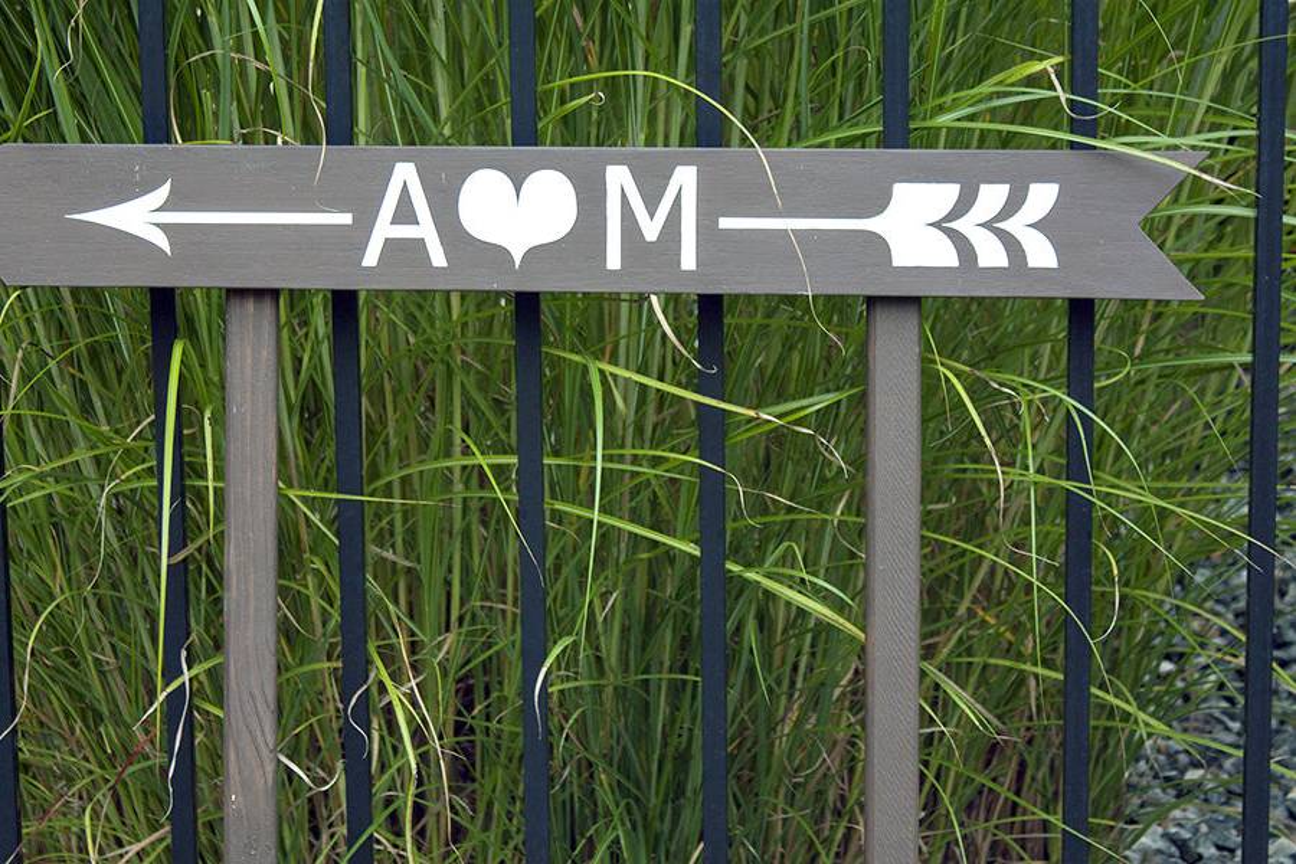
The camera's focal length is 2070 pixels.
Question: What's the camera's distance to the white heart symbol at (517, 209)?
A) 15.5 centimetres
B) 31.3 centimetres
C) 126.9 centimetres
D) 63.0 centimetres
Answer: C)

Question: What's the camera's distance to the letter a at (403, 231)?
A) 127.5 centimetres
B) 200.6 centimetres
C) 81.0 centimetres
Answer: A)

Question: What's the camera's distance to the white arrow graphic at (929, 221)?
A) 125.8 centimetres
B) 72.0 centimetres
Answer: A)

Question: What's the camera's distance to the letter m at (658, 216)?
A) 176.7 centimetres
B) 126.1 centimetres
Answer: B)

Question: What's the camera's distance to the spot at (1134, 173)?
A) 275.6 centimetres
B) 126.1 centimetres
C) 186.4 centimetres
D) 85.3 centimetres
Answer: B)

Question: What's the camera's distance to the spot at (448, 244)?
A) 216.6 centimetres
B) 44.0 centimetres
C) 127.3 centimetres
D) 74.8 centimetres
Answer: C)

